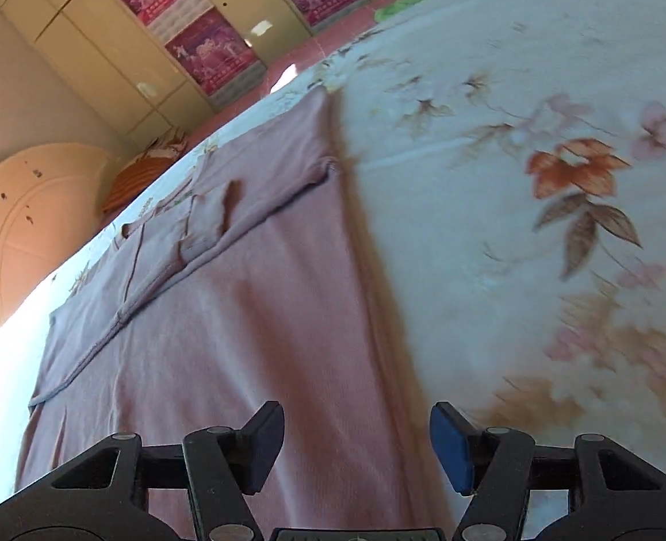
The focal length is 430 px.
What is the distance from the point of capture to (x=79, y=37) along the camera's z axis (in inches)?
76.18

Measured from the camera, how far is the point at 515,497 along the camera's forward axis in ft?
0.202

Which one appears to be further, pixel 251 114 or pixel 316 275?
pixel 251 114

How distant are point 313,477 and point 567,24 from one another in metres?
0.398

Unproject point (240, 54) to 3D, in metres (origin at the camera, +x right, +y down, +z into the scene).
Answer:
(-0.556, -1.278, 2.268)

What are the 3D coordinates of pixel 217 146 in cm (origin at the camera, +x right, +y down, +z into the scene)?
(-15.9, -17.2, 56.3)

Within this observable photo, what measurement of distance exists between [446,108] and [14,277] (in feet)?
5.076

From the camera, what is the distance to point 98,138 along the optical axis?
2.153m

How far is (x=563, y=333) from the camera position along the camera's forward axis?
157 millimetres

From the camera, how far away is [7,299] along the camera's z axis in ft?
3.832

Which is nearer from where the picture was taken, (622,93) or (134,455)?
(134,455)

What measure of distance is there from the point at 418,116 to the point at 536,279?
19.2 cm

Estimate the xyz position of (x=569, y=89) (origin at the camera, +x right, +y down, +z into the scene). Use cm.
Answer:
(15.7, -12.7, 24.2)

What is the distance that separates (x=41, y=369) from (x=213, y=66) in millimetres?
2260

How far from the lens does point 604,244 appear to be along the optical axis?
168mm

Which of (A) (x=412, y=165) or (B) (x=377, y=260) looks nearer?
(B) (x=377, y=260)

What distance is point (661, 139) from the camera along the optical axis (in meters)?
0.179

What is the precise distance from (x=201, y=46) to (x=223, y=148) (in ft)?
6.966

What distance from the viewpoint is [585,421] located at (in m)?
0.131

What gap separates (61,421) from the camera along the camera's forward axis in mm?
383

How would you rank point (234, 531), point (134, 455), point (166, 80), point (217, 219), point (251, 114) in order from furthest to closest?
point (166, 80), point (251, 114), point (217, 219), point (134, 455), point (234, 531)

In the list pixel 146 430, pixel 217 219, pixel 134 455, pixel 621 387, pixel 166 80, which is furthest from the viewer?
pixel 166 80

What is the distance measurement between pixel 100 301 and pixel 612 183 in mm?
530
